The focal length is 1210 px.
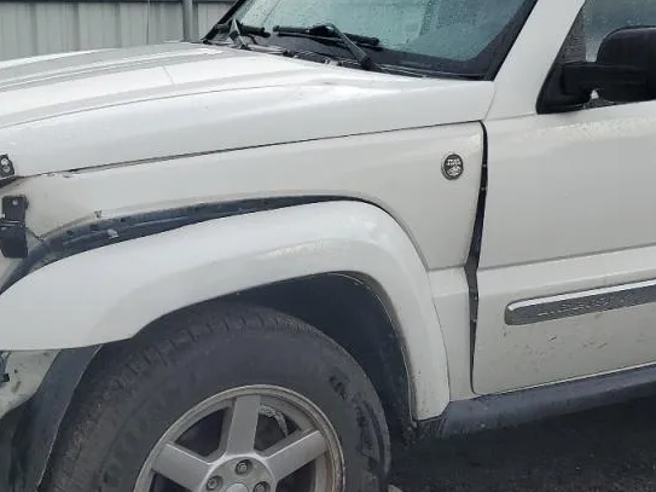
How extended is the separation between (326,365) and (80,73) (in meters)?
1.19

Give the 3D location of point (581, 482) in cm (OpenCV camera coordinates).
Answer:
(88, 82, 415)

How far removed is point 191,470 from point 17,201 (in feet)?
2.45

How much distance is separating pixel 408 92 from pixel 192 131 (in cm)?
60

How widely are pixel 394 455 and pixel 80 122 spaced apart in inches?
81.7

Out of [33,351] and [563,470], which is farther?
[563,470]

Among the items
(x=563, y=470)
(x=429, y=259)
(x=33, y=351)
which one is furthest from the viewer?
(x=563, y=470)

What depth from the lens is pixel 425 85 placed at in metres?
3.18

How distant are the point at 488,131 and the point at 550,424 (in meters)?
1.85

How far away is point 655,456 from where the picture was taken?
4384 mm

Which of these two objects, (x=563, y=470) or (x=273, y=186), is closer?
(x=273, y=186)

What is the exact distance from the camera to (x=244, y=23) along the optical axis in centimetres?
425

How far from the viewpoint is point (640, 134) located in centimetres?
339

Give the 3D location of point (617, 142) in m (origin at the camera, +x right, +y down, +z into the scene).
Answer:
(0.81, -0.29, 3.35)

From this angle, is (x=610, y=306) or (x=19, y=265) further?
(x=610, y=306)

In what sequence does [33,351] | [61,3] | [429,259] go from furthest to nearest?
[61,3] → [429,259] → [33,351]

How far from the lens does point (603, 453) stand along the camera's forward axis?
173 inches

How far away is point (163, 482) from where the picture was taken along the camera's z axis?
2.97 meters

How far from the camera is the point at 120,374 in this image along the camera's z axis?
2783 millimetres

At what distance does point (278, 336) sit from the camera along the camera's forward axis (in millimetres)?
2919

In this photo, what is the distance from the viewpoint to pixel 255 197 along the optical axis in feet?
9.54

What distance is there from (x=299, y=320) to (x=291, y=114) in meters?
0.51

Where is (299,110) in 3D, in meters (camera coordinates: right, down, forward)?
(-0.07, -0.33, 2.99)
